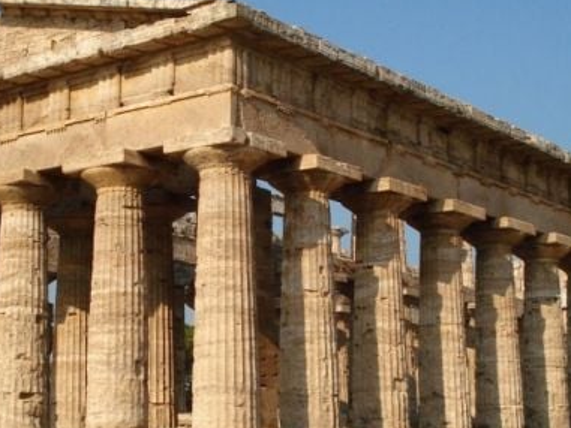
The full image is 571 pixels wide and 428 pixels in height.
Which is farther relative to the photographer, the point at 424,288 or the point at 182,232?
the point at 182,232

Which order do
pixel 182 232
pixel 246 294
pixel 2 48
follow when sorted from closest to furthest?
pixel 246 294, pixel 2 48, pixel 182 232

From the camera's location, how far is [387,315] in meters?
31.2

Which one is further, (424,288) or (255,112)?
(424,288)

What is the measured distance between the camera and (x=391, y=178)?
3167 cm

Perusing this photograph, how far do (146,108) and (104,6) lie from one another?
9.14 ft

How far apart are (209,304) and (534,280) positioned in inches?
613

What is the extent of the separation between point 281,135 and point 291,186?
4.85ft

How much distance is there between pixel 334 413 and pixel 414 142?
8.31 metres

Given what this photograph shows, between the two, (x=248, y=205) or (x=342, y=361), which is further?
(x=342, y=361)

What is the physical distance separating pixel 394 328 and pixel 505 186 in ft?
26.4

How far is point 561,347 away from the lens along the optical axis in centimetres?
3939

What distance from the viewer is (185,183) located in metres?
34.2

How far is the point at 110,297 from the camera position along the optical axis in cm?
2894

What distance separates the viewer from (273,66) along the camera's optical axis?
28.9 meters

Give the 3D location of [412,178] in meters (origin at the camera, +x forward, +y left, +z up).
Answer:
(33.03, -3.23, 0.89)

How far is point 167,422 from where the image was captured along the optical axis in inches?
1311

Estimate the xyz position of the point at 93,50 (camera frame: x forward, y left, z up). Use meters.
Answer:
(29.33, 4.35, 3.72)

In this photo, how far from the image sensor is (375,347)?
30703mm

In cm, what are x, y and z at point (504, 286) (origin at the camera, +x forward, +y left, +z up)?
(3710, -624, -207)

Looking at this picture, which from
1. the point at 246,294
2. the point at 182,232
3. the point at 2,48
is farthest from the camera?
the point at 182,232

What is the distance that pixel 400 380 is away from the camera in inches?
1214

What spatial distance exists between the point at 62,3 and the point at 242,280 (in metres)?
8.46
